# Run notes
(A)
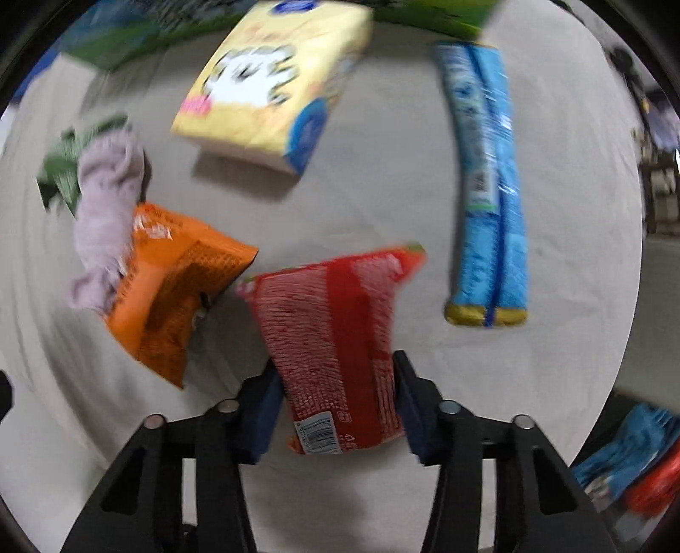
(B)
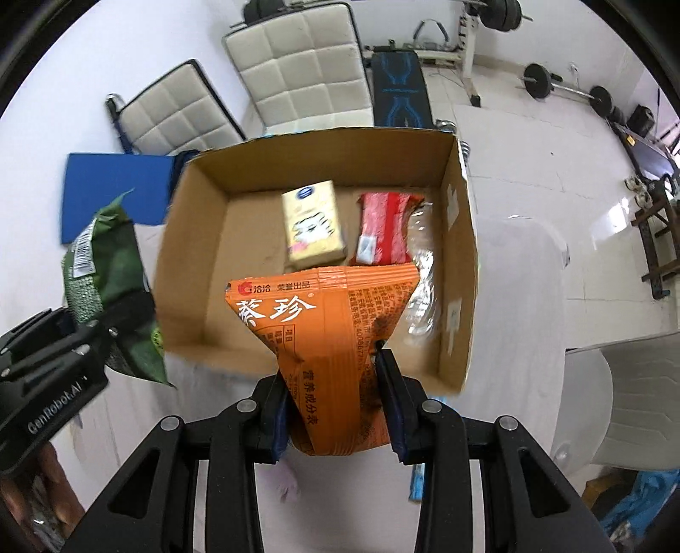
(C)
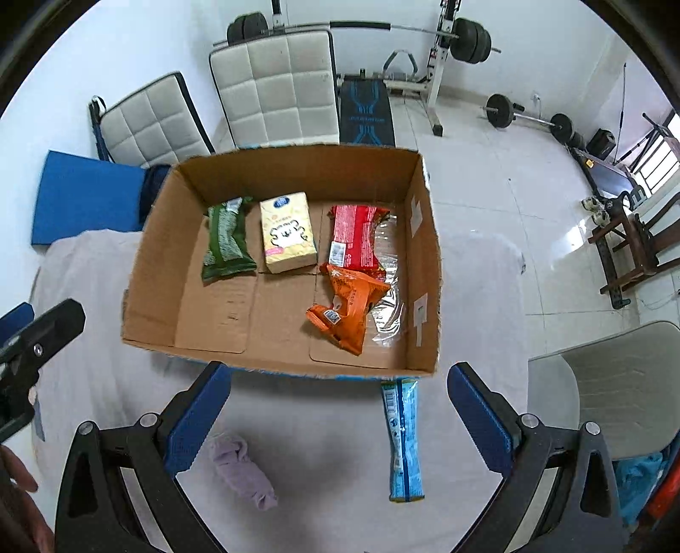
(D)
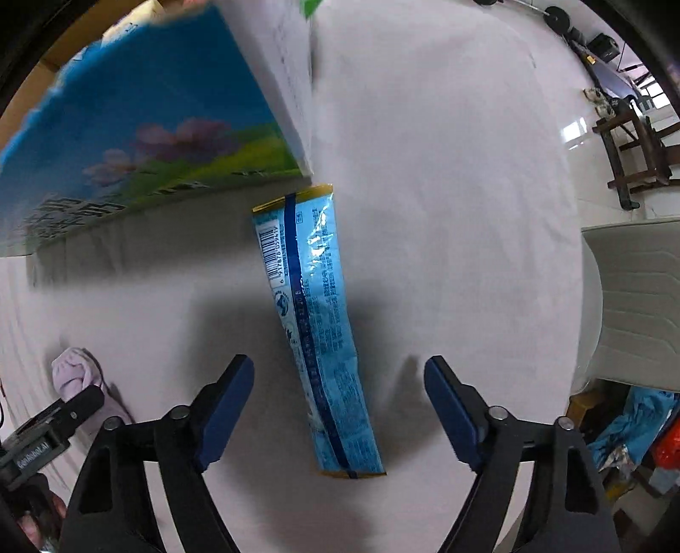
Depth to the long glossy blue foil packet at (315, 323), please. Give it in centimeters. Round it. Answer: Roughly 12 centimeters
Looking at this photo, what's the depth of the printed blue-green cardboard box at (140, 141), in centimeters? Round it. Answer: Roughly 6 centimeters
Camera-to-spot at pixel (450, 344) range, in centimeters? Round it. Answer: Roughly 13 centimeters
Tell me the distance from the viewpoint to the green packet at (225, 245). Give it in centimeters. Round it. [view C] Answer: Roughly 31 centimeters
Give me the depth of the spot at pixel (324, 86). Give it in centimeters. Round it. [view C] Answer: Roughly 65 centimeters
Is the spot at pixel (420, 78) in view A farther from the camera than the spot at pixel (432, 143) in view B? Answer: No
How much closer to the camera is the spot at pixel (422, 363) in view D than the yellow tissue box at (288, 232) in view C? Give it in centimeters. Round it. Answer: 18 centimeters
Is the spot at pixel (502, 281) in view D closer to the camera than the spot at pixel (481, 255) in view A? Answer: No
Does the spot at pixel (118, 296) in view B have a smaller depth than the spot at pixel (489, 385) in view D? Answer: Yes
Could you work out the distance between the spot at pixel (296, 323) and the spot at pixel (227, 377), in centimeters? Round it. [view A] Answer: Roughly 6 centimeters
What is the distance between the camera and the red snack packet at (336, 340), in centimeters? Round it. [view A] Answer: Roughly 9 centimeters
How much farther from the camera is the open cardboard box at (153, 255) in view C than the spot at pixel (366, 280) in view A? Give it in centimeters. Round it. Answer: 19 centimeters
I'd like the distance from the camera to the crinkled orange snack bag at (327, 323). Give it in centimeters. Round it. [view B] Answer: Roughly 9 centimeters
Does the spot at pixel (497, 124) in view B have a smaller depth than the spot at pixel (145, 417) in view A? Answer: No
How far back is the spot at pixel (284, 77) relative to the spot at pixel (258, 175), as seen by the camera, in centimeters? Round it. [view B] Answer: Roughly 28 centimeters
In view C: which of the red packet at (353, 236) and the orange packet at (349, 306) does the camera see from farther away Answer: The red packet
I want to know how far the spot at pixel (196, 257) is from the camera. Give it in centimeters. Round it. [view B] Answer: Roughly 34 centimeters
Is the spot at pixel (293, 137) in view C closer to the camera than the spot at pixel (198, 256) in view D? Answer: No
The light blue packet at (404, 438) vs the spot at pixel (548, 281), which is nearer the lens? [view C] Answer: The light blue packet at (404, 438)
